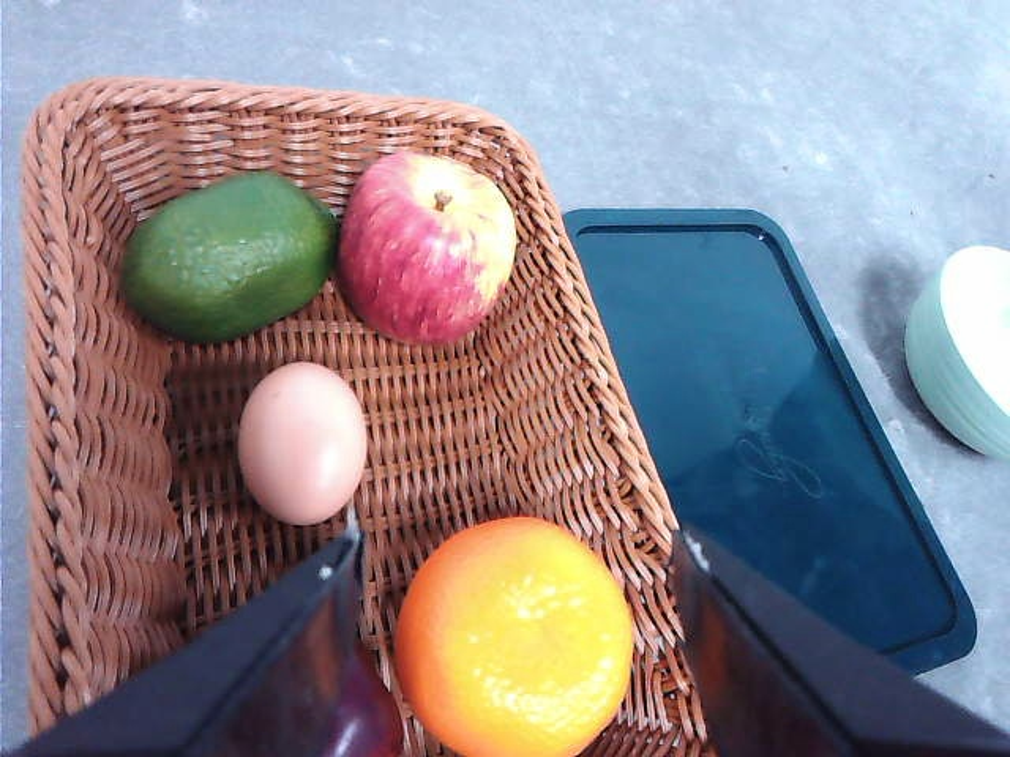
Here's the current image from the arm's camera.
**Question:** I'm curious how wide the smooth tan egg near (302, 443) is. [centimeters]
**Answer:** 4.3 cm

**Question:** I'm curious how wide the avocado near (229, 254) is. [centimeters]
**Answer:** 5.4 cm

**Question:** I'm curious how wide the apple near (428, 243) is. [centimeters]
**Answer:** 6.8 cm

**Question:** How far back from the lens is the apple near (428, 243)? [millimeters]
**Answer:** 267 mm

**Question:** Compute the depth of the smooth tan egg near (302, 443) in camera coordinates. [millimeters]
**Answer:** 244 mm

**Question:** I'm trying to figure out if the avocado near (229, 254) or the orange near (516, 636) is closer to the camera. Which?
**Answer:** the orange

